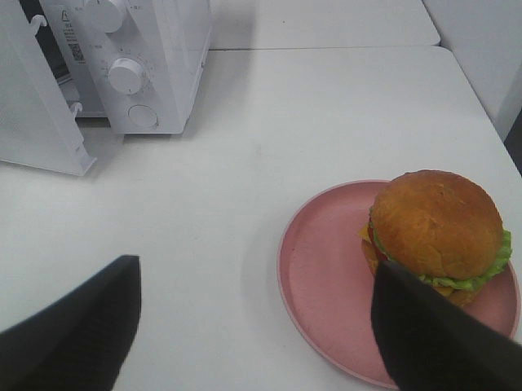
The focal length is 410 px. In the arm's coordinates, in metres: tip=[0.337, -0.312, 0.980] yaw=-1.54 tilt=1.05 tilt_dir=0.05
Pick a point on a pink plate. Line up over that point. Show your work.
Pink plate: at (326, 270)
Where the gripper would land: below the picture
Error right in the picture ≈ 0.058 m
Error up in the picture ≈ 0.128 m
Picture right, in the arm's axes = (cos(yaw), sin(yaw)) = (cos(-1.54), sin(-1.54)) = (0.031, -1.000)
Picture up, in the arm's axes = (-sin(yaw), cos(yaw)) = (1.000, 0.031)
Move = error right × picture right + error up × picture up = 0.058 × (0.031, -1.000) + 0.128 × (1.000, 0.031) = (0.130, -0.054) m
Target = tip + move = (0.337, -0.312) + (0.130, -0.054) = (0.467, -0.366) m
Distance to move = √(0.130² + (-0.054)²) = 0.141 m
Lined up before moving (within 0.02 m)? 0.141 ≥ 0.02, so no
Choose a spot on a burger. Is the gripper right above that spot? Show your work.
Burger: at (436, 224)
Where the gripper would land: below the picture
Error right in the picture ≈ 0.129 m
Error up in the picture ≈ 0.114 m
Picture right, in the arm's axes = (cos(yaw), sin(yaw)) = (cos(-1.54), sin(-1.54)) = (0.031, -1.000)
Picture up, in the arm's axes = (-sin(yaw), cos(yaw)) = (1.000, 0.031)
Move = error right × picture right + error up × picture up = 0.129 × (0.031, -1.000) + 0.114 × (1.000, 0.031) = (0.118, -0.125) m
Target = tip + move = (0.337, -0.312) + (0.118, -0.125) = (0.455, -0.437) m
Distance to move = √(0.118² + (-0.125)²) = 0.172 m
Lined up (within 0.02 m)? 0.172 ≥ 0.02, so no
